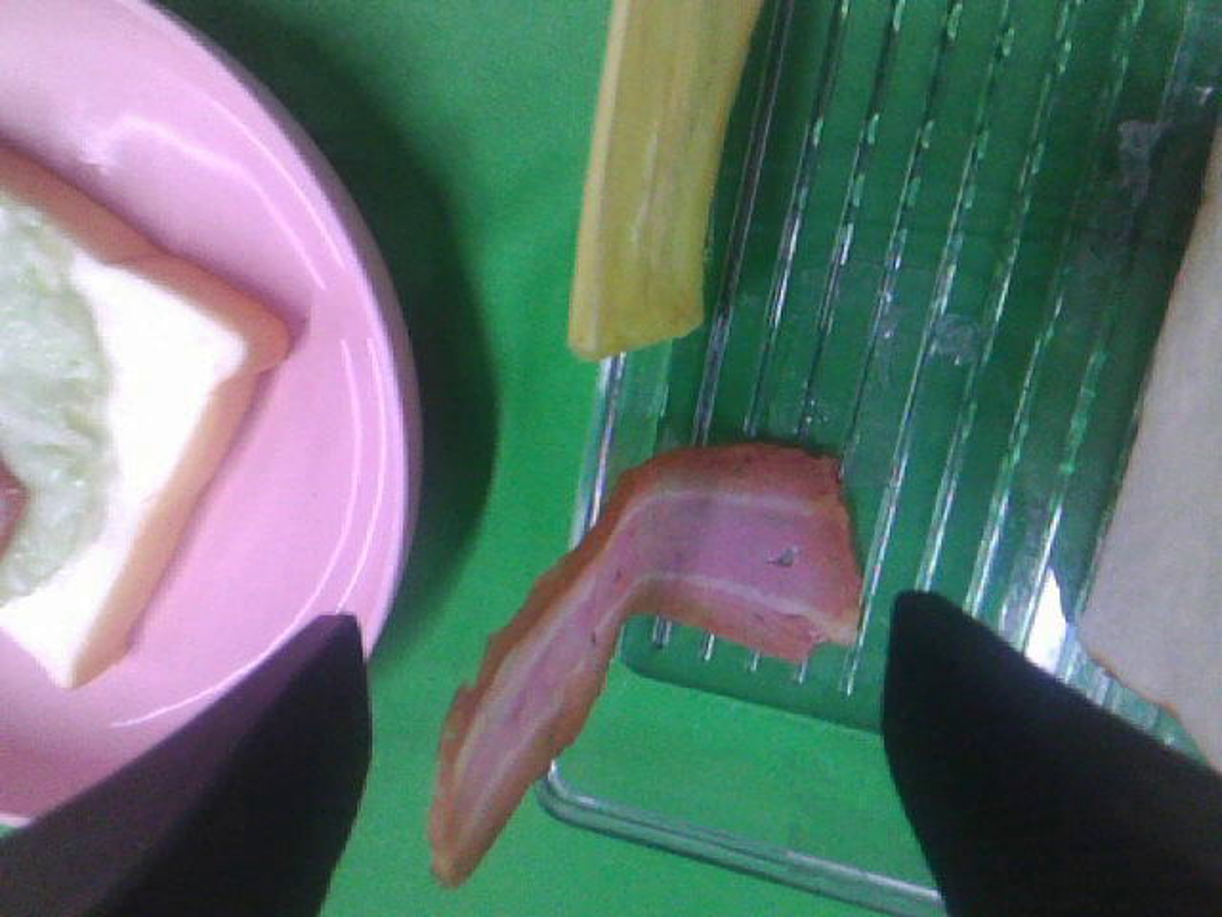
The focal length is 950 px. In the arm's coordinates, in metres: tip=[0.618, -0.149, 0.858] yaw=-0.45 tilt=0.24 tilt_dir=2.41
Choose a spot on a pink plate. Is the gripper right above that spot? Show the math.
Pink plate: at (117, 96)
Going straight down, the gripper lands at: (708, 423)
Gap right in the image ≈ -0.142 m
Gap up in the image ≈ 0.070 m
Image right, in the arm's axes = (cos(yaw), sin(yaw)) = (cos(-0.45), sin(-0.45)) = (0.900, -0.435)
Image up, in the arm's axes = (-sin(yaw), cos(yaw)) = (0.435, 0.900)
Move = gap right * image right + gap up * image up = -0.142 * (0.900, -0.435) + 0.070 * (0.435, 0.900) = (-0.097, 0.125) m
Goal = tip + move = (0.618, -0.149) + (-0.097, 0.125) = (0.521, -0.024) m
Length of the move = sqrt((-0.097)^2 + 0.125^2) = 0.158 m
Lined up (within 0.02 m)? 0.158 >= 0.02, so no
